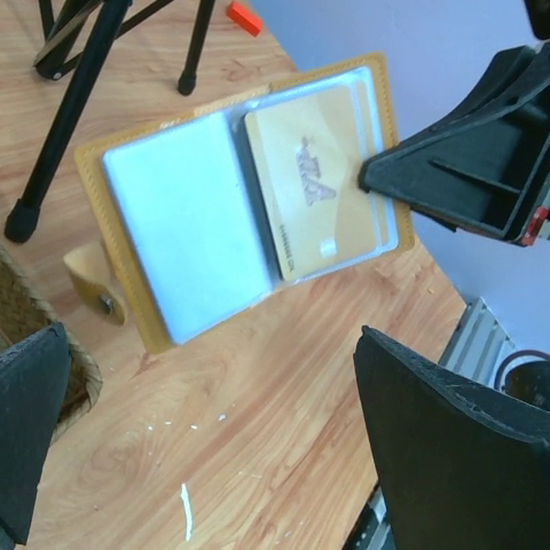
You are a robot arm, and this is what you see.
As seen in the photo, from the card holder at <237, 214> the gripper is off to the left.
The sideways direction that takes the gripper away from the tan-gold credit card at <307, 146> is left.
